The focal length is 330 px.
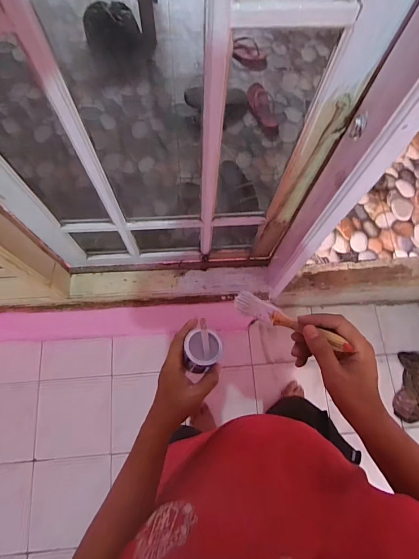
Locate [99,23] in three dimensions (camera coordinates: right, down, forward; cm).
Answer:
(-49.3, -114.3, 148.3)

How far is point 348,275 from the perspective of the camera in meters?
1.245

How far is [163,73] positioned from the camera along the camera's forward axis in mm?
1611

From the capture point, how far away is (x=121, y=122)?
4.763ft

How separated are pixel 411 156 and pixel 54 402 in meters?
1.889

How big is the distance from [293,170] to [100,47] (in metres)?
1.414

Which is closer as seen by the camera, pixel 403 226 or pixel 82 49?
pixel 403 226

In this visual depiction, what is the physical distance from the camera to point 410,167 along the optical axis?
1444 millimetres

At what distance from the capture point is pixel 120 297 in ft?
3.354

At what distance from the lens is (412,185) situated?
1.392 meters

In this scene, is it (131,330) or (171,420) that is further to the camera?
(131,330)

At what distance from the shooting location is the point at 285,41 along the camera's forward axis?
1614 millimetres

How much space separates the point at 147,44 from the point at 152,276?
3.799 feet

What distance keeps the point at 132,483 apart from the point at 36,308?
778 mm

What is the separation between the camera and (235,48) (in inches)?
63.29

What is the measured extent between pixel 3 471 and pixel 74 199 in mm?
1168

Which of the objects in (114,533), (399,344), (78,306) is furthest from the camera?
(399,344)

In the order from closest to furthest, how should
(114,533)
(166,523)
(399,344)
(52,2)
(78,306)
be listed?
(166,523)
(114,533)
(78,306)
(399,344)
(52,2)

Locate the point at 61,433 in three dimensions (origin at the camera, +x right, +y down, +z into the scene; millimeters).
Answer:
(-635, 659, 1423)

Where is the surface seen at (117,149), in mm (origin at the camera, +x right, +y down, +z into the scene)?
(-379, -532, 1365)

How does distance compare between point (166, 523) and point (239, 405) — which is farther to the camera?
point (239, 405)

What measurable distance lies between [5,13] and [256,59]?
1.583m

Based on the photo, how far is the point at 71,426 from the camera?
1441 millimetres
